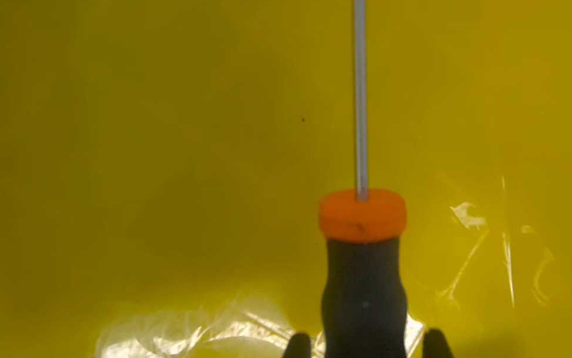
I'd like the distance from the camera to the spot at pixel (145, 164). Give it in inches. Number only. 5.0
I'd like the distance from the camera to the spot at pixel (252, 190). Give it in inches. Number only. 5.2
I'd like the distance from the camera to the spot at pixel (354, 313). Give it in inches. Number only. 3.3
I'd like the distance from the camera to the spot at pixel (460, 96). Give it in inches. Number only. 5.0
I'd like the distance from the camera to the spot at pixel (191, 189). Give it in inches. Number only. 5.1
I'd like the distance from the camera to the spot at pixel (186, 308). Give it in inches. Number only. 5.4
